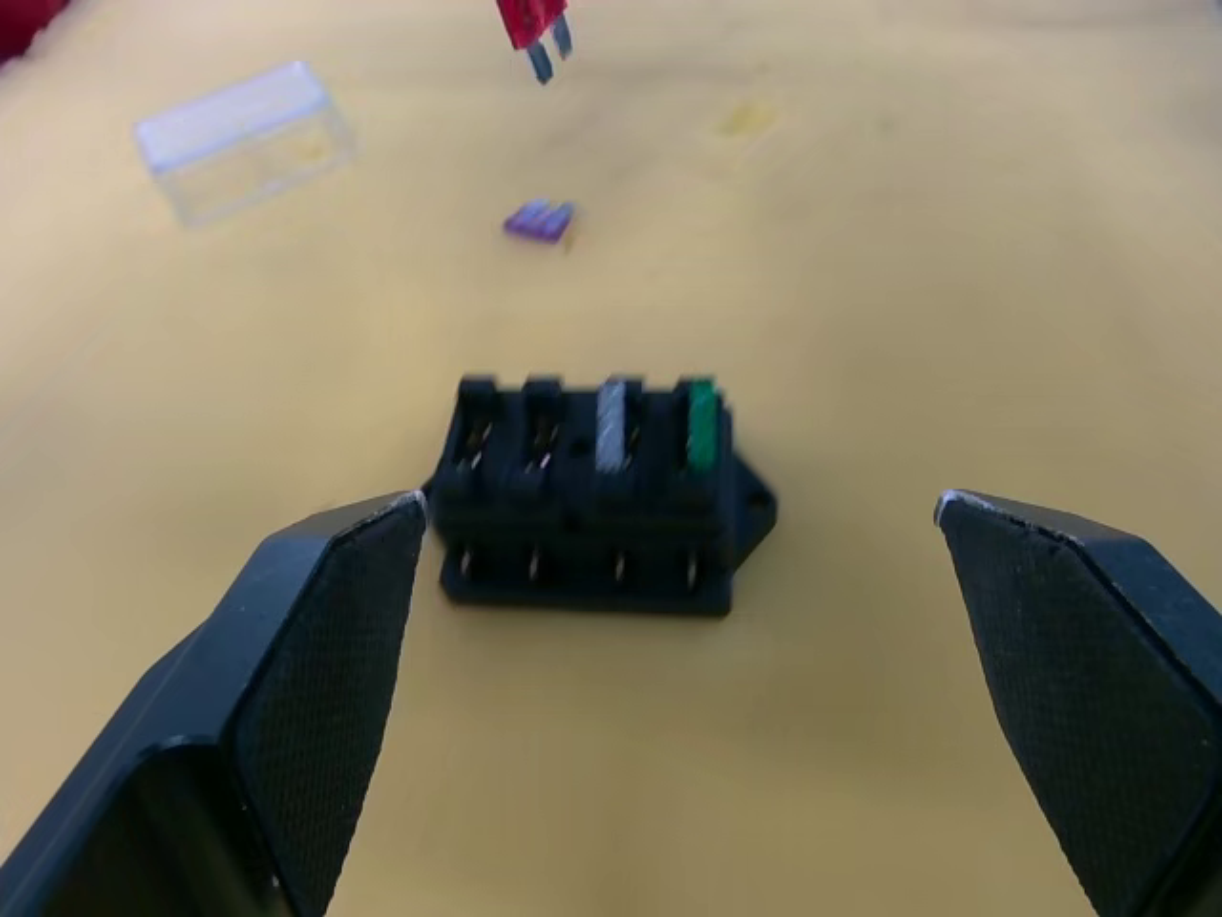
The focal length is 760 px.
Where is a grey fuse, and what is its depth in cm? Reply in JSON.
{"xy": [611, 425], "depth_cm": 15.1}
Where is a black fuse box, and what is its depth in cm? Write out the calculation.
Position in the image: (590, 503)
Edge pixels: (599, 384), (599, 608)
Size in pixels = 608 - 384 = 224 px
True size ~ 4.7 cm
Distance from the camera = focal length * true size / size in pixels = 760 * 4.7 / 224 = 15.9 cm
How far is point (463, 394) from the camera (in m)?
0.167
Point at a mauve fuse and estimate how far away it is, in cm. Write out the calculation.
Position in the image: (537, 220)
Edge pixels: (509, 217), (570, 225)
Size in pixels = sqrt((570 - 509)**2 + (225 - 217)**2) = 62 px
True size ~ 2.1 cm
Distance from the camera = focal length * true size / size in pixels = 760 * 2.1 / 62 = 25.7 cm
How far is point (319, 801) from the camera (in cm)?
6.8
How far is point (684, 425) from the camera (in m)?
0.155
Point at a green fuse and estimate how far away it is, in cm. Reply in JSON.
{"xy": [703, 425], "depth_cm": 14.7}
